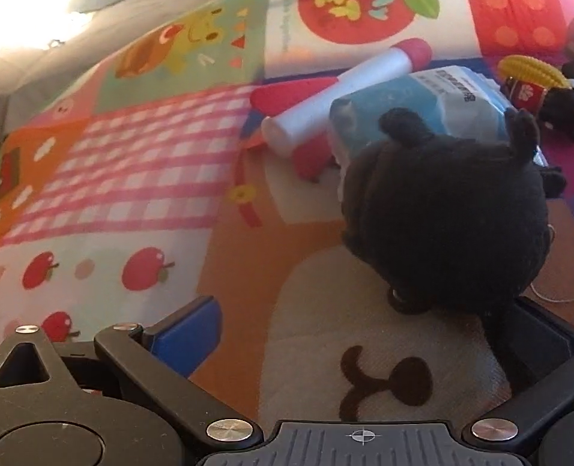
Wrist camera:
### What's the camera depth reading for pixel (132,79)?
About 43.6 centimeters.

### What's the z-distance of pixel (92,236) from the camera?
About 27.1 centimeters.

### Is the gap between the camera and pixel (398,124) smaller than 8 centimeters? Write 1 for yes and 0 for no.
0

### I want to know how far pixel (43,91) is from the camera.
About 93.8 centimeters.

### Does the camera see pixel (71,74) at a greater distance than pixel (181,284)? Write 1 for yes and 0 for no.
1

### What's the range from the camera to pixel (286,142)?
About 26.9 centimeters.

